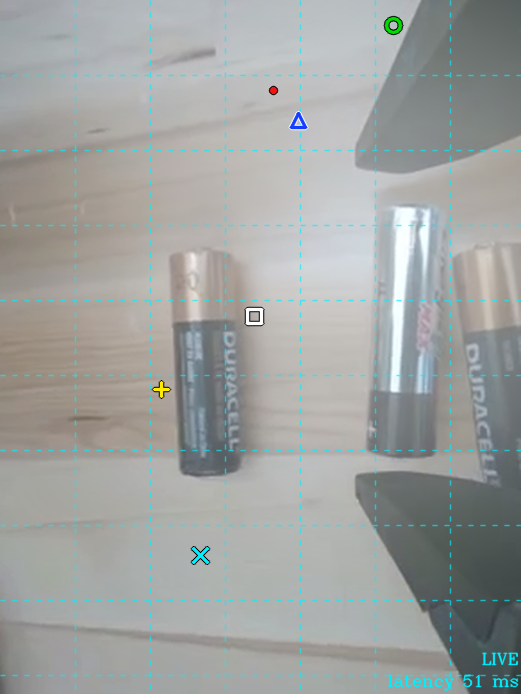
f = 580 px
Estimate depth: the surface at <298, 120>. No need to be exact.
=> 13 cm
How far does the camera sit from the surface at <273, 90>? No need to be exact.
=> 13 cm
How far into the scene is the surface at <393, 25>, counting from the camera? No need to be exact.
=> 12 cm
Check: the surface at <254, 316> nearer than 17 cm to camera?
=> yep
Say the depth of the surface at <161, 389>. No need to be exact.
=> 14 cm
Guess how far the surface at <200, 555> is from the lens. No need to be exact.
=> 14 cm
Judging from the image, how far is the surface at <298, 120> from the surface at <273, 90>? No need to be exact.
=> 1 cm
